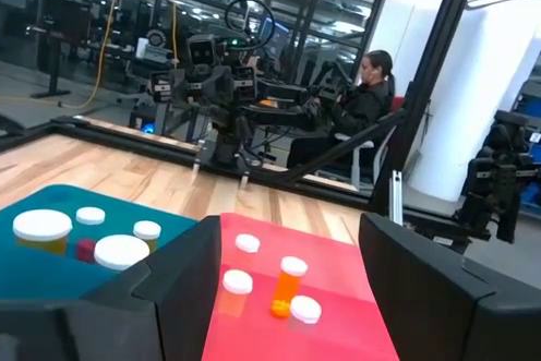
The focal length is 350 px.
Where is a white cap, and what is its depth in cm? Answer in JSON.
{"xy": [40, 225], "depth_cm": 30.4}
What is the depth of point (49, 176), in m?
0.565
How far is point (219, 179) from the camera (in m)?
0.779
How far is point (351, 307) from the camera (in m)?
0.428
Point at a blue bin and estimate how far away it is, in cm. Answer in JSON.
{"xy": [24, 273], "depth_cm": 28.8}
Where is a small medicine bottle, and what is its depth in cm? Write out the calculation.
Location: (292, 266)
Endpoints: (281, 316), (296, 257)
Size in pixels = sqrt((296 - 281)**2 + (316 - 257)**2) = 61 px
True size ~ 6.4 cm
Distance from the camera = focal length * true size / size in pixels = 350 * 6.4 / 61 = 36.7 cm
